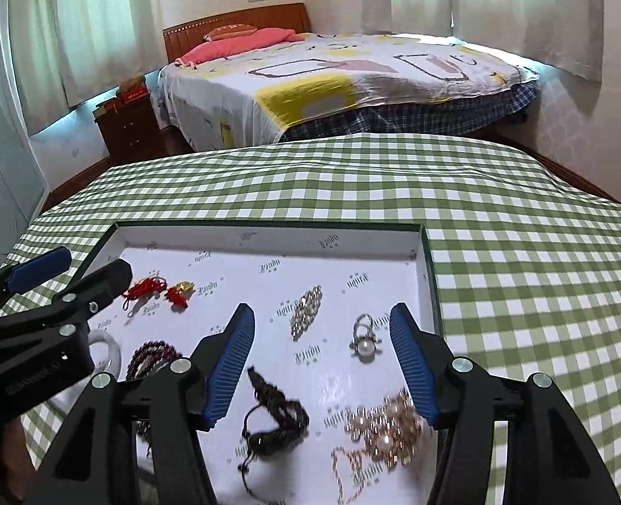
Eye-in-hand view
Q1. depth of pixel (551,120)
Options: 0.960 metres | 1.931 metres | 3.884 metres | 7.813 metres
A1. 0.960 metres

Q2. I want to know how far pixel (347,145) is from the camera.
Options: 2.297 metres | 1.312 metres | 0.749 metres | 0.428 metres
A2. 0.428 metres

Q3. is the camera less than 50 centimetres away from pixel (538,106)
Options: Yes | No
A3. No

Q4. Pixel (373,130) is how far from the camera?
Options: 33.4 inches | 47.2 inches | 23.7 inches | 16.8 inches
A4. 23.7 inches

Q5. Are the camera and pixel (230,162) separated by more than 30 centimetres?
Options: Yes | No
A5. Yes

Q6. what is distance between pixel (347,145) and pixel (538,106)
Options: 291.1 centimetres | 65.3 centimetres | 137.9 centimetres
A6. 137.9 centimetres

